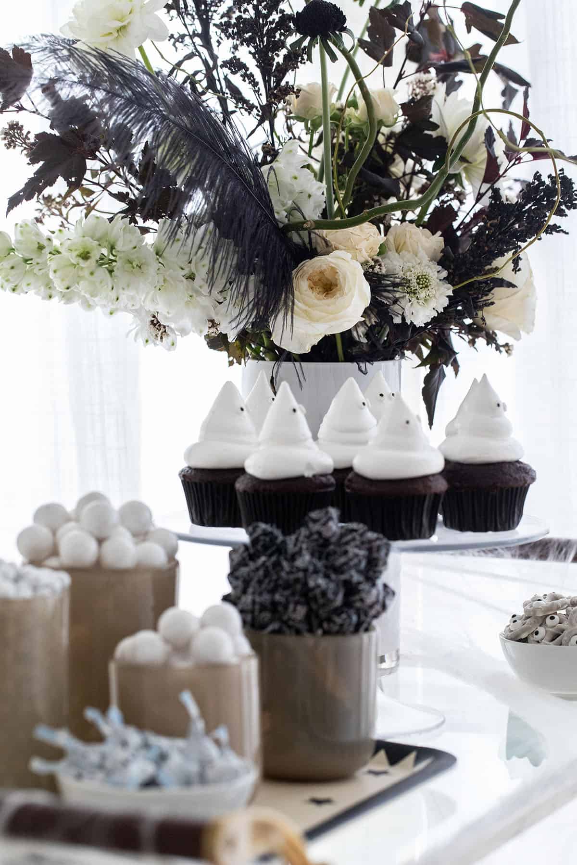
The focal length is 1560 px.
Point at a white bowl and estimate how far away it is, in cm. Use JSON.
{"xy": [163, 797], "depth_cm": 83.6}
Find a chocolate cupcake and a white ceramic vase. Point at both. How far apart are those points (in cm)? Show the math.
Chocolate cupcake: pixel (483, 467), depth ≈ 121.0 cm
White ceramic vase: pixel (319, 382), depth ≈ 130.8 cm
Difference across the image ≈ 14.3 cm
Depth difference = 130.8 - 121.0 = 9.8 cm
Straight-line distance = √(difference across the image² + depth difference²) = √(14.3² + 9.8²) = 17.3 cm
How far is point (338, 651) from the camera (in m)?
0.962
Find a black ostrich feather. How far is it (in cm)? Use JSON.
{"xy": [181, 160], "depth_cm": 114.7}
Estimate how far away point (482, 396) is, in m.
1.216
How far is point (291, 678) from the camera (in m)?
0.965
